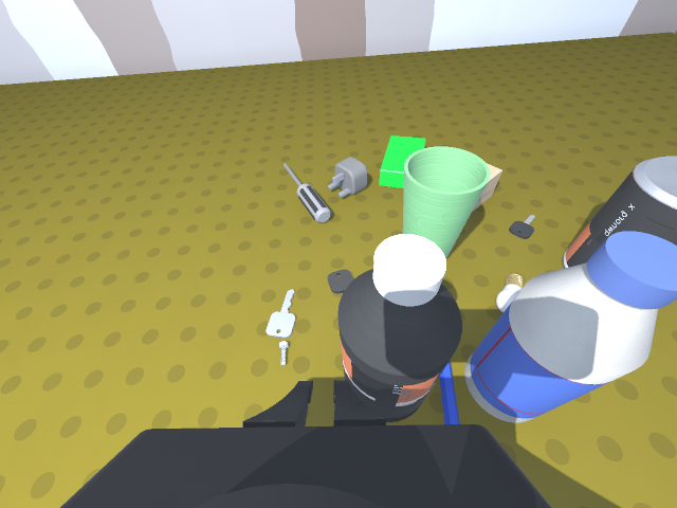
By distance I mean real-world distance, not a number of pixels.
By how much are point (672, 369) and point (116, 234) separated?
571mm

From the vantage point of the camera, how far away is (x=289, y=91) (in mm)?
631

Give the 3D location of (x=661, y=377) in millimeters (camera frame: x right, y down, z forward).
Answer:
(252, 96, 228)

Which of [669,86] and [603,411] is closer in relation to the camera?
[603,411]

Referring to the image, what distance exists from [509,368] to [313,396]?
142mm

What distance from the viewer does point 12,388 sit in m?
0.249

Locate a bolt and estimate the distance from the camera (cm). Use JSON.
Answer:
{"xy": [284, 347], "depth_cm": 25.4}

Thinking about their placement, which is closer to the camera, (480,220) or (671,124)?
(480,220)

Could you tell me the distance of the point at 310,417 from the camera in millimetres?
223

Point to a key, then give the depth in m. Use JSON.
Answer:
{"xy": [340, 280], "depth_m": 0.299}

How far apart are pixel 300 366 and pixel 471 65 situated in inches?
29.88

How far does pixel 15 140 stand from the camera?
0.551 metres

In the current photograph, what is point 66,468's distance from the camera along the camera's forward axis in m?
0.210

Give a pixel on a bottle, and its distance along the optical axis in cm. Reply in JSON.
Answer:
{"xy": [398, 326], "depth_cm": 13.1}

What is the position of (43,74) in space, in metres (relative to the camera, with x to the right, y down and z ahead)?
(-0.755, -0.460, 0.749)

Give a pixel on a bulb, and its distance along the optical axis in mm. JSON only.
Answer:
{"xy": [509, 291], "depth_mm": 259}

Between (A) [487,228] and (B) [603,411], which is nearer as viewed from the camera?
(B) [603,411]

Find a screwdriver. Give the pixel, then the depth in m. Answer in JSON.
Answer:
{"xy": [311, 200], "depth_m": 0.356}

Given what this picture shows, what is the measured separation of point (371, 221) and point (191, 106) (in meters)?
0.504

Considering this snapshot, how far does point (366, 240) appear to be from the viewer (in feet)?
1.107

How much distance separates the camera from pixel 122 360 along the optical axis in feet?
0.854

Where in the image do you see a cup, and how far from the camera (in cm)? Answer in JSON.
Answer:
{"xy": [440, 206], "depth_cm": 23.2}

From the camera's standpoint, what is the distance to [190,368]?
0.827 feet
